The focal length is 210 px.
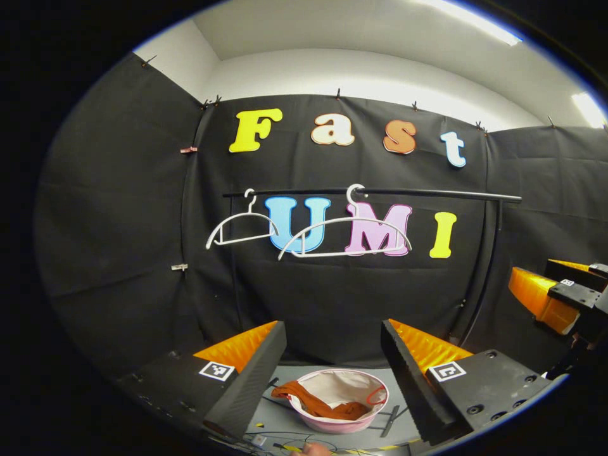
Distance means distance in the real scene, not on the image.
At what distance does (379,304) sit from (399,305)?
131 mm

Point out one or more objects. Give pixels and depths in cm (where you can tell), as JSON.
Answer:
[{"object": "pink-rimmed laundry hamper", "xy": [339, 424]}, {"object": "black rail", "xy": [423, 193], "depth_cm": 42.4}]

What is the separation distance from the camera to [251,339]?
0.372ft

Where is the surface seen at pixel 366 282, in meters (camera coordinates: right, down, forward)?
(0.325, 0.332, 0.999)

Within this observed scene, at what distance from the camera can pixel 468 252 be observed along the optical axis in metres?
0.945

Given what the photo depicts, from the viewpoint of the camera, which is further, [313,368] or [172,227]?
[313,368]

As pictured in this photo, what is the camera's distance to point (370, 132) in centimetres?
99.5

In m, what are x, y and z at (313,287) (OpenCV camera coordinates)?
(0.045, 0.353, 1.023)

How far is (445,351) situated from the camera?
69mm

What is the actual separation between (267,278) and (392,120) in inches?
49.70

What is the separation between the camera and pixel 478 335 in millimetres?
653

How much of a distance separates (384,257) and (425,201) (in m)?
0.423

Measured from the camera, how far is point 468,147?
0.884m

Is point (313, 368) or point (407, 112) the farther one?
point (313, 368)

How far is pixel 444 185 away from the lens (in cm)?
94.1

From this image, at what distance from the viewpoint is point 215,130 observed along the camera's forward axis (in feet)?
3.448

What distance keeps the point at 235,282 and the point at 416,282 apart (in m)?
0.947
